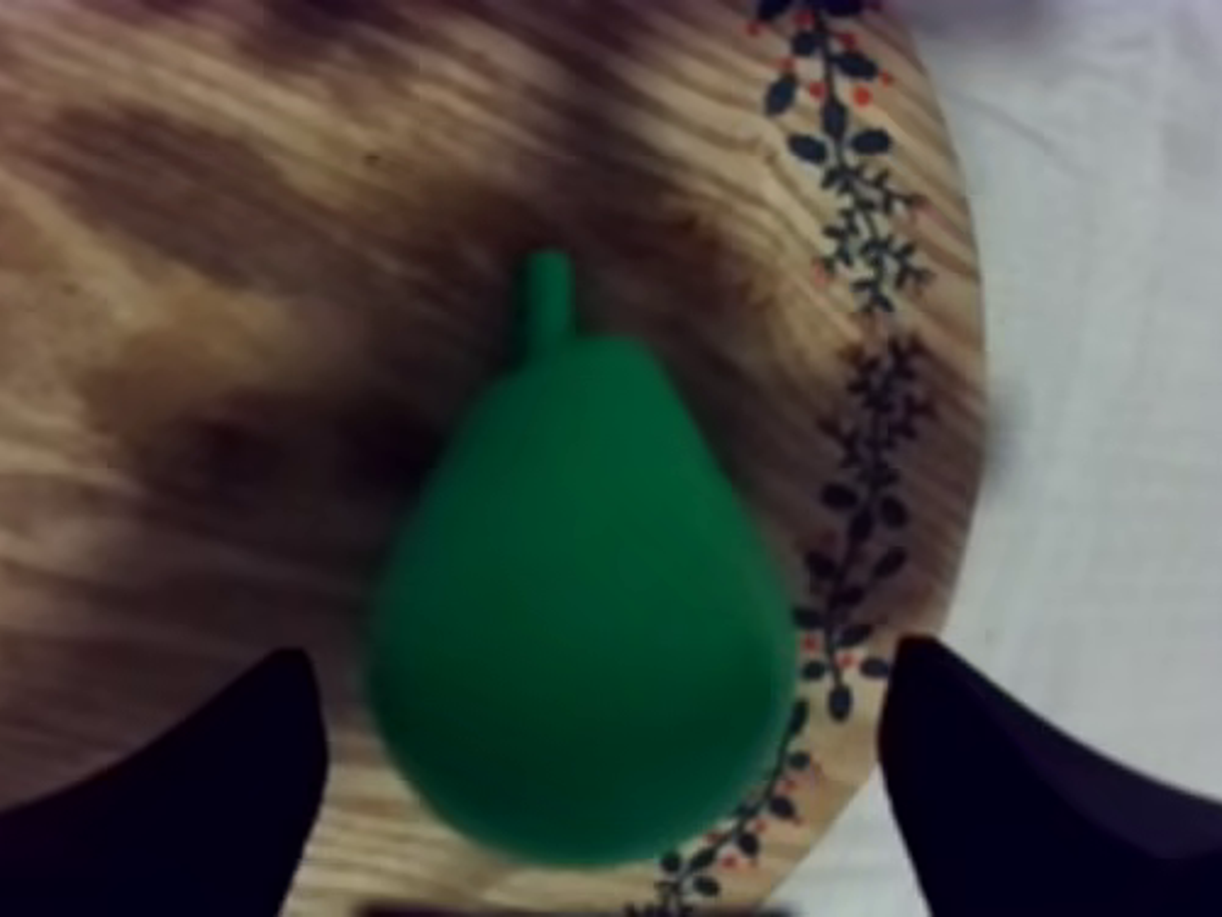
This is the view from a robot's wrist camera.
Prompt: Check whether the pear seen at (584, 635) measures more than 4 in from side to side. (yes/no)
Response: no

